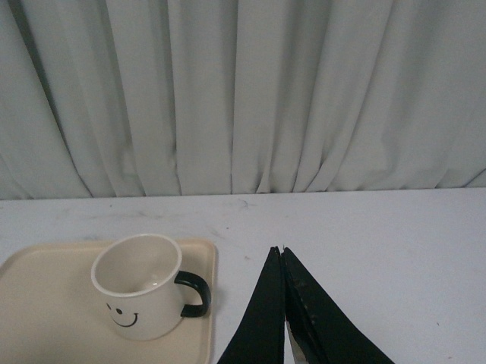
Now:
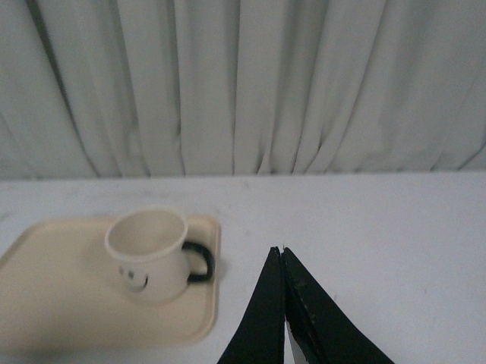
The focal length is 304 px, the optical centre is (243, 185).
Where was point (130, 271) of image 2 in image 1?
[117, 309]
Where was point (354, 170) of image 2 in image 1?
[356, 188]
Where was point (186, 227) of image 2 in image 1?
[180, 255]
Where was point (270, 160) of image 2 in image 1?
[270, 179]
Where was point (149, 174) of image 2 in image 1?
[143, 194]
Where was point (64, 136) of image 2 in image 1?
[55, 155]
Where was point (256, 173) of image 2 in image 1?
[255, 192]
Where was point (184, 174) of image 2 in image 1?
[180, 194]
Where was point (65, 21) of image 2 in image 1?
[56, 38]
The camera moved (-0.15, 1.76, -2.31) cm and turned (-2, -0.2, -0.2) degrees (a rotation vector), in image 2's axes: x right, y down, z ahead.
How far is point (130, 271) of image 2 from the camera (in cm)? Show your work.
Match in image 1: (117, 309)
Lens distortion: small
Corrected for the turn = (117, 309) rotated by (2, 0.2, 0.2) degrees = (120, 296)
Disparity in y = 296 - 271 = 25 px
Pixels from centre = 296 - 185 = 111 px
Depth = (focal length · move down - pixels from centre · move ahead) / disparity = (304 · 1.76 - 111 · (-2.31)) / 25 = (535.04 - (-256.41)) / 25 = 791.45 / 25 = 31.7 cm
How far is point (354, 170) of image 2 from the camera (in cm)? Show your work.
Match in image 1: (356, 188)
Lens distortion: small
Corrected for the turn = (356, 188) rotated by (2, 0.2, 0.2) degrees = (357, 178)
Disparity in y = 178 - 170 = 8 px, too small to triangulate
Depth ≈ 63.1 cm
